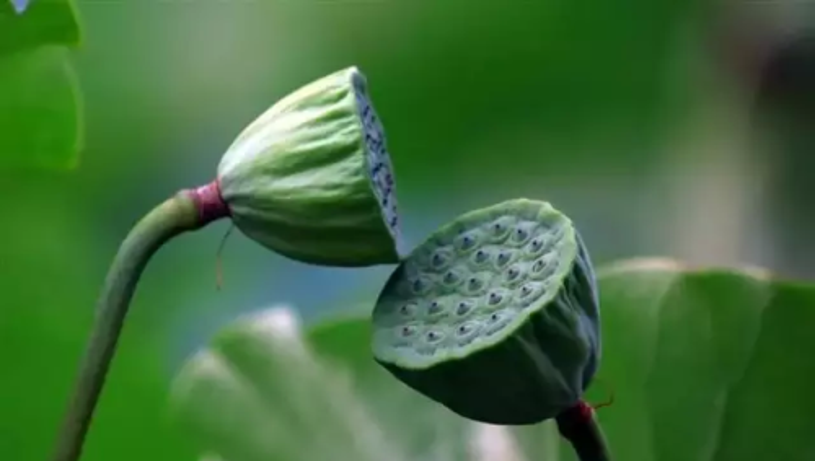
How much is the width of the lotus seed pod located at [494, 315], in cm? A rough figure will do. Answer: 9
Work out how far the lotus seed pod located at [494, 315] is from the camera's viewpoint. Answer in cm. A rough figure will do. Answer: 66
